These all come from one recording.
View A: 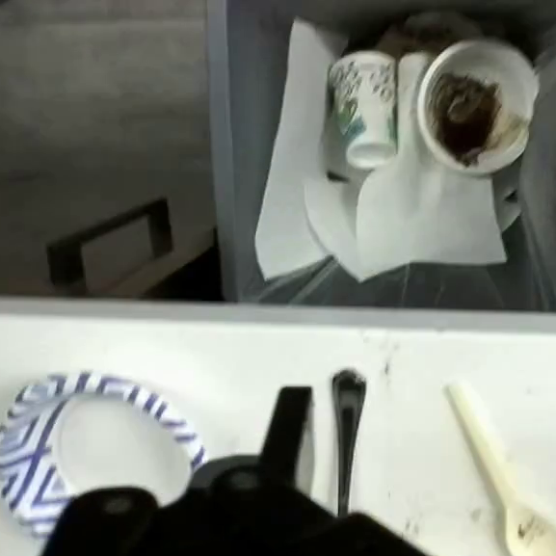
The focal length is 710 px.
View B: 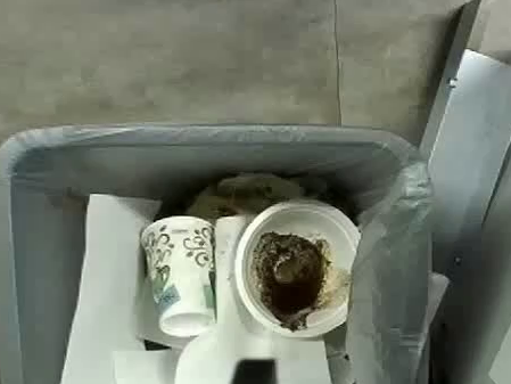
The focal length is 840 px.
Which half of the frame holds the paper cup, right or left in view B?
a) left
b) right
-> a
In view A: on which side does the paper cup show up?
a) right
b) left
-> a
